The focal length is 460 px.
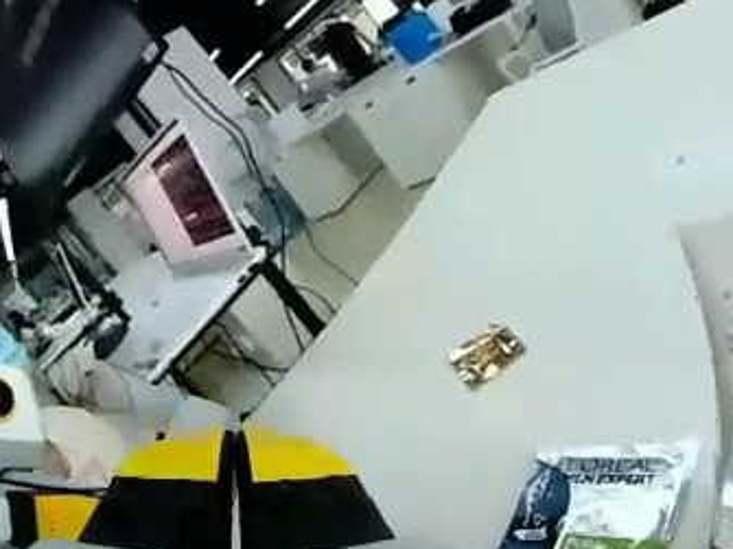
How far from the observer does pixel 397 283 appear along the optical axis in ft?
2.161

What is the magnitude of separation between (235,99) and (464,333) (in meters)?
4.513

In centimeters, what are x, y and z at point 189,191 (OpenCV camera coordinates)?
(-28.2, -13.3, 69.4)

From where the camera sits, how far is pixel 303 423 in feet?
1.673

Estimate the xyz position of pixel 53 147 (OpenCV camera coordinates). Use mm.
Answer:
(-546, -223, 661)

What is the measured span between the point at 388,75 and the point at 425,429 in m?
3.012

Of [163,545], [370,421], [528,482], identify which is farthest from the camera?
[370,421]

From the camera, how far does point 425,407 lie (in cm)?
42.2

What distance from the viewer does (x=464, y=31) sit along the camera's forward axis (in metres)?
2.384

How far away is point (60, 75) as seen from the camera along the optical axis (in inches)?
21.09

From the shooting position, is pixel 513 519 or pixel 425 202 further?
pixel 425 202

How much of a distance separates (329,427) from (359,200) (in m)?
3.354

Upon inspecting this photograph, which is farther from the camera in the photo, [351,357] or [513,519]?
[351,357]

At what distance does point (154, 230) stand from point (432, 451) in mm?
736

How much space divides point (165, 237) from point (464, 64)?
2275 millimetres

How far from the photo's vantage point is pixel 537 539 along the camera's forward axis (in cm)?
24.4

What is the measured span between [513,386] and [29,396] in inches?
14.09

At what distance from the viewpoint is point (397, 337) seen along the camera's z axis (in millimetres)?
549

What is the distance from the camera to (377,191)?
12.053 ft

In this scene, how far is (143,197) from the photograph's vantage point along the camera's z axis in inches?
32.29

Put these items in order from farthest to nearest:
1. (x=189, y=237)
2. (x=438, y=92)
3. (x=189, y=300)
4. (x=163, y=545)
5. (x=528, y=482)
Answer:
(x=438, y=92) > (x=189, y=237) > (x=189, y=300) > (x=528, y=482) > (x=163, y=545)

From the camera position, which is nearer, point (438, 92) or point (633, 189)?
point (633, 189)

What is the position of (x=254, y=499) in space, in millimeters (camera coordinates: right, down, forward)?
(-18, 42, 77)
